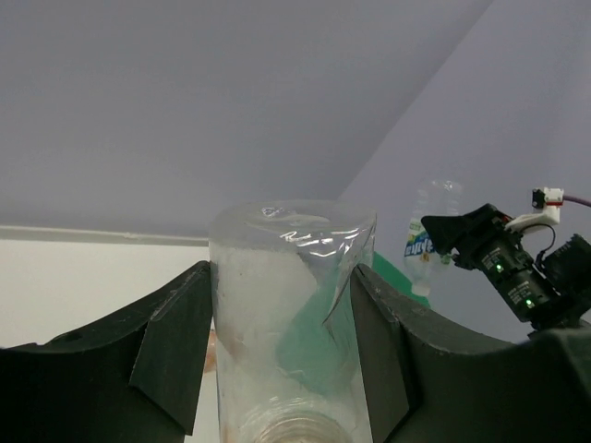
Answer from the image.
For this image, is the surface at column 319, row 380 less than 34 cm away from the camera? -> yes
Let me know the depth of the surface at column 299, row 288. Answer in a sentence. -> From where the picture was taken, the surface at column 299, row 288 is about 16.7 cm away.
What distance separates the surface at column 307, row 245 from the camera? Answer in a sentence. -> The range from the camera to the surface at column 307, row 245 is 16.2 cm.
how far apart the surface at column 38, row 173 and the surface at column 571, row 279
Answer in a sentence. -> A string stretched from the surface at column 38, row 173 to the surface at column 571, row 279 would measure 78.4 cm.
